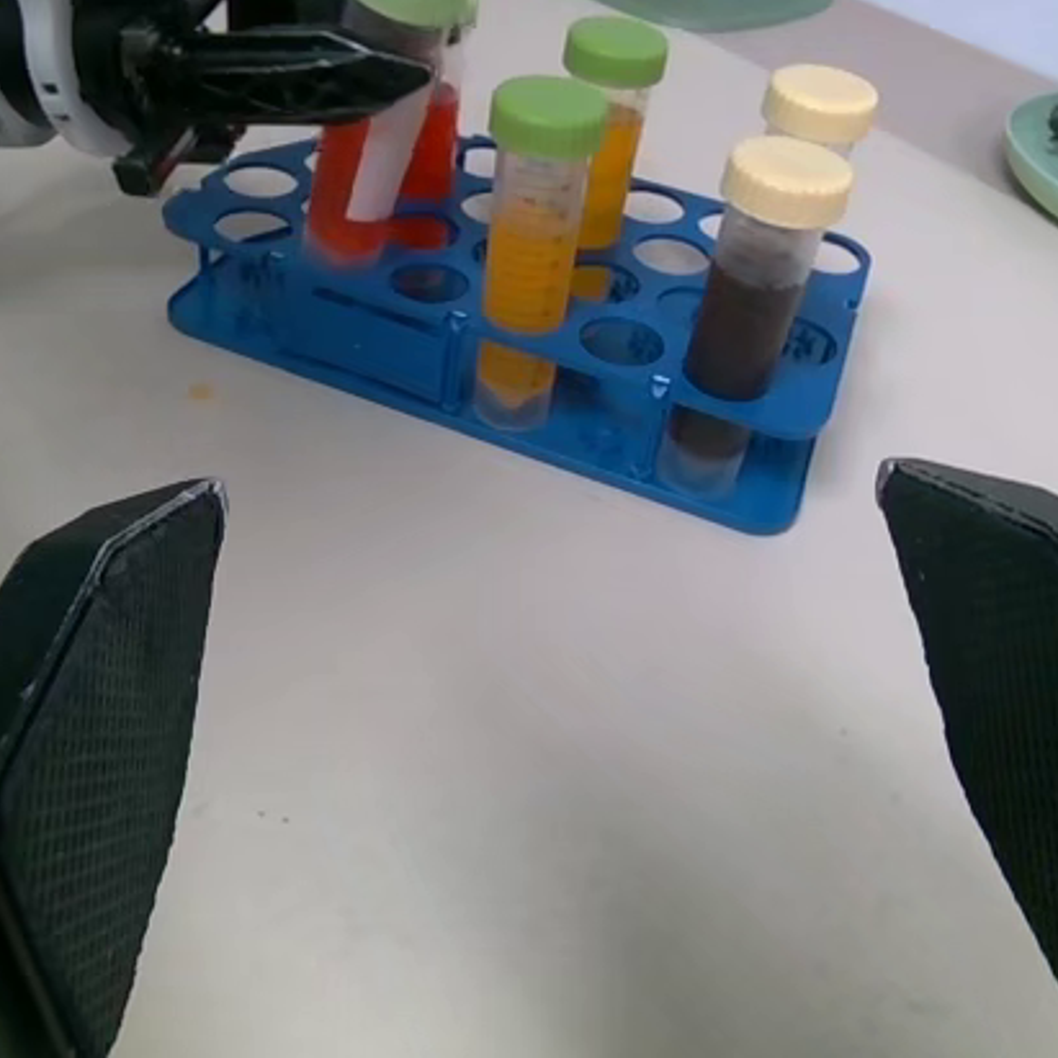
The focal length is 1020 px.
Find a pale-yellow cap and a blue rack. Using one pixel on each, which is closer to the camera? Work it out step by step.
Pale-yellow cap: at (794, 184), depth ≈ 24.9 cm
Blue rack: at (392, 330), depth ≈ 33.8 cm
Depths: 24.9 < 33.8
Closer: pale-yellow cap
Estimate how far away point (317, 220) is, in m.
0.341
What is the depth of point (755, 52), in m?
0.655
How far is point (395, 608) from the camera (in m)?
0.303
